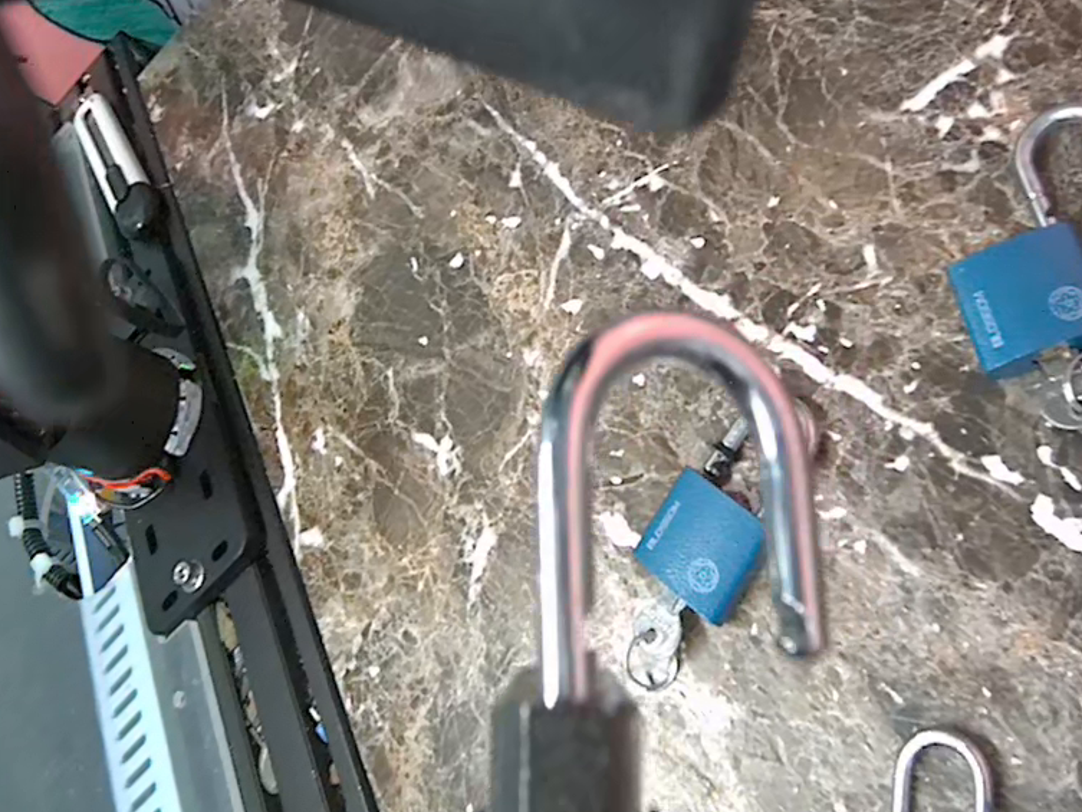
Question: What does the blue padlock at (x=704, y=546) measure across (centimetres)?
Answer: 3.6

